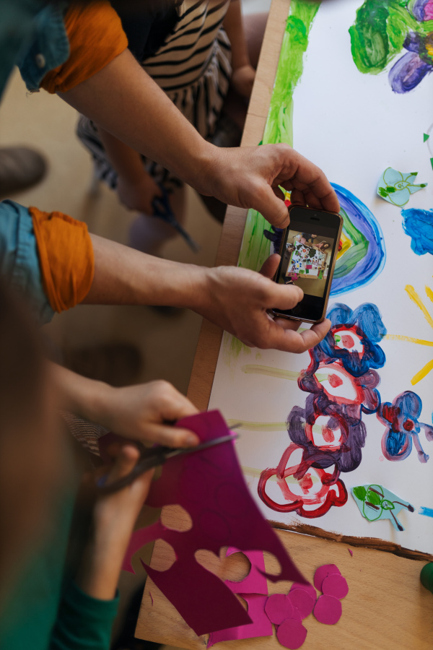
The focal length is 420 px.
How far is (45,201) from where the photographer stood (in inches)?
50.8

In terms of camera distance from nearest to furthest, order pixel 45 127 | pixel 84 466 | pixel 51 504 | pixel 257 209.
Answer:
pixel 51 504, pixel 84 466, pixel 257 209, pixel 45 127

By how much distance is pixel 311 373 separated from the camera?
1.94ft

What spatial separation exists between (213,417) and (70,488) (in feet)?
0.60

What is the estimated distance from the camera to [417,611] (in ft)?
1.76

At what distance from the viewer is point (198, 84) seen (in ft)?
2.57

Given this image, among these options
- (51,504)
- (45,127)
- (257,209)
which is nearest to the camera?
(51,504)

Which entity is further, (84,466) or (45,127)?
(45,127)

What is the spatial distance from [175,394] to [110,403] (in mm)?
78

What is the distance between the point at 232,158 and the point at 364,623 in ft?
2.10

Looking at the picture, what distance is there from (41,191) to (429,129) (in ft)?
3.57

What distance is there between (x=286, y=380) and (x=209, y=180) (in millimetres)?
316

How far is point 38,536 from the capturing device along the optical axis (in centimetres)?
38

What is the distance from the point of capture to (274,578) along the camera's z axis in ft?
1.36

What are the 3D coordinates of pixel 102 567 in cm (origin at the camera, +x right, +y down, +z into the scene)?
(-11, 23, 40)

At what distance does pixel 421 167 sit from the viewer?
663 millimetres

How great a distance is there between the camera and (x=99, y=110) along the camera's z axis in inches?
22.8

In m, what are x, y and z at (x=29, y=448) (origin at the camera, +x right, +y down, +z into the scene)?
(-0.16, 0.10, 0.35)

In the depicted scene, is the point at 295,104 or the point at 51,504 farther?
the point at 295,104

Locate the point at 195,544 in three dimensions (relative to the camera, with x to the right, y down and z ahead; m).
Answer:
(-0.02, 0.23, 0.45)

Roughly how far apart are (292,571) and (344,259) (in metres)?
0.43

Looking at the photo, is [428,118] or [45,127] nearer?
[428,118]

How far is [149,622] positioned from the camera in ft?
1.67
